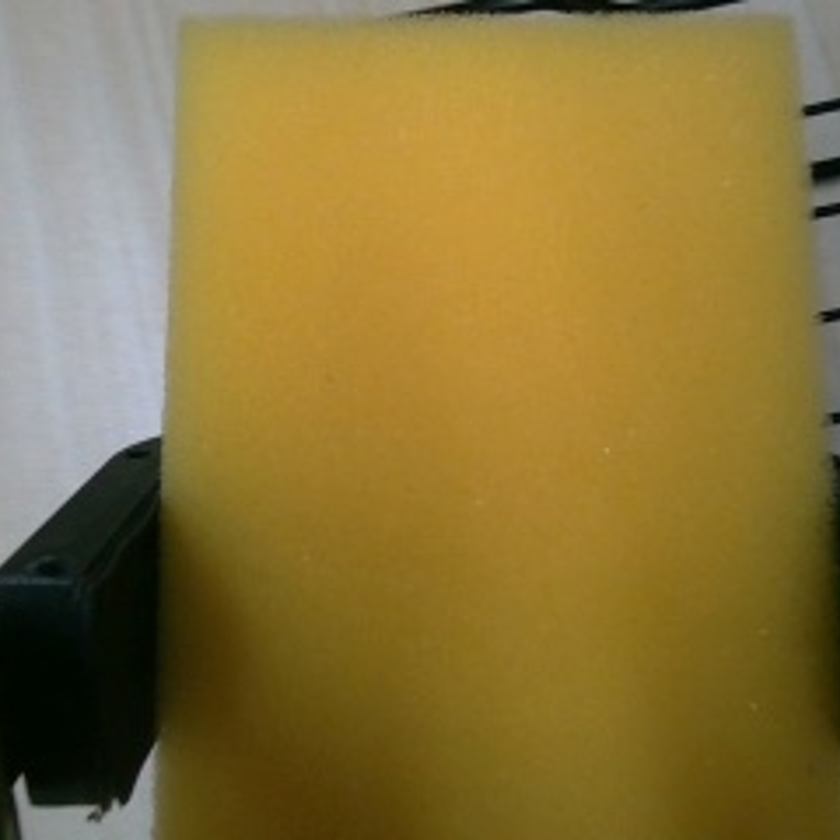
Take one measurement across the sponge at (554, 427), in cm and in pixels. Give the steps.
True size ~ 6.1 cm
Edge pixels: (166, 427), (824, 427)
Size in pixels = 824 - 166 = 658 px
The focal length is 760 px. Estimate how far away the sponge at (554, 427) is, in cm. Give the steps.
Distance = focal length * true size / size in pixels = 760 * 6.1 / 658 = 7.0 cm
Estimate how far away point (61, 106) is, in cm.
18.2
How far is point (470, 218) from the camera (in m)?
0.069
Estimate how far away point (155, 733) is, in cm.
7.0
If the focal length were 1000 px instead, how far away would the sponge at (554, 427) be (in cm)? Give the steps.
Distance = focal length * true size / size in pixels = 1000 * 6.1 / 658 = 9.3 cm
